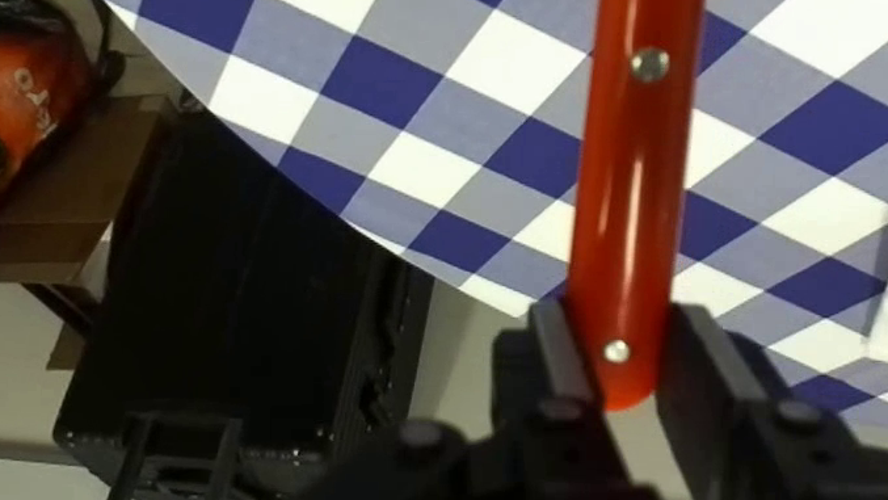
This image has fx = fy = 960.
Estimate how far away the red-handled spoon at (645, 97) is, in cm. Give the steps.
Physical span ~ 1.6 cm
Edge pixels: (589, 91), (692, 103)
Span in pixels = sqrt((692 - 589)**2 + (103 - 91)**2) = 104 px
Depth = focal length * physical span / span in pixels = 960 * 1.6 / 104 = 14.8 cm
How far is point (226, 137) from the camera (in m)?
1.355
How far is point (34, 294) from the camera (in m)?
1.737
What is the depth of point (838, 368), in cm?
51.8
